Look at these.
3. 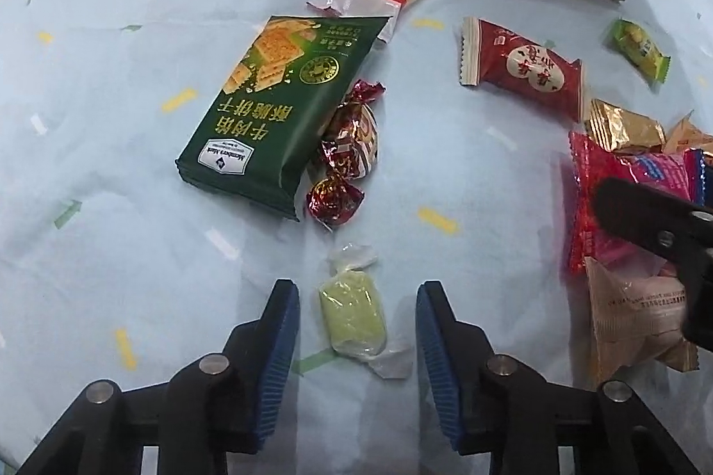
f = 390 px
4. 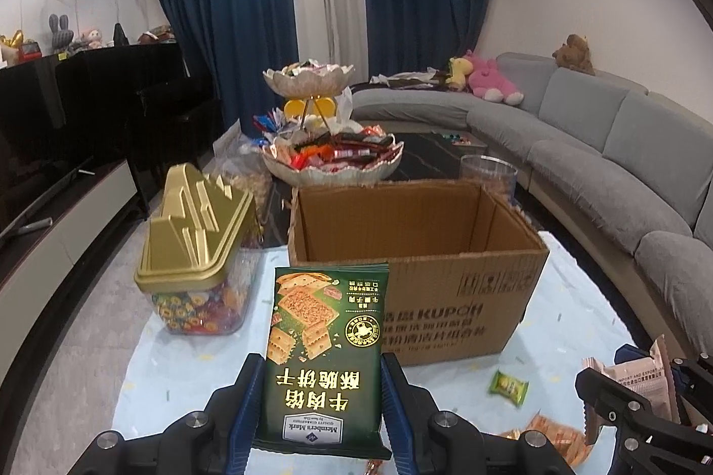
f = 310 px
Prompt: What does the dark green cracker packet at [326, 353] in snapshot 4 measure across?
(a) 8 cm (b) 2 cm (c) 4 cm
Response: c

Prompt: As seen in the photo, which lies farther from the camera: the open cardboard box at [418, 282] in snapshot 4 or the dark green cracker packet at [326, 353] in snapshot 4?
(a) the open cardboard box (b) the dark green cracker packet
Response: a

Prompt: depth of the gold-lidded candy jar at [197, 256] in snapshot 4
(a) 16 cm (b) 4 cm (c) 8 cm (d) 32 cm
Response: d

